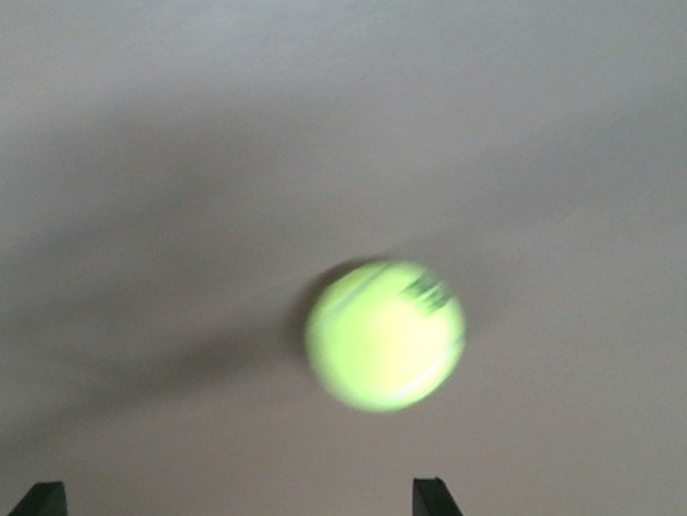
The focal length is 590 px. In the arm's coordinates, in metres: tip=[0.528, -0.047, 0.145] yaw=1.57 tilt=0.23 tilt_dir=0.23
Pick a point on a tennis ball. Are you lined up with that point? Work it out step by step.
Tennis ball: pixel (385, 328)
Going straight down, the gripper lands at: (239, 295)
Offset right in the picture ≈ 0.065 m
Offset up in the picture ≈ 0.002 m
Picture right, in the arm's axes = (cos(yaw), sin(yaw)) = (cos(1.57), sin(1.57)) = (0.001, 1.000)
Picture up, in the arm's axes = (-sin(yaw), cos(yaw)) = (-1.000, 0.001)
Move = offset right × picture right + offset up × picture up = 0.065 × (0.001, 1.000) + 0.002 × (-1.000, 0.001) = (-0.002, 0.065) m
Goal = tip + move = (0.528, -0.047) + (-0.002, 0.065) = (0.526, 0.018) m
Distance to move = √((-0.002)² + 0.065²) = 0.065 m
Lined up (within 0.02 m)? 0.065 ≥ 0.02, so no
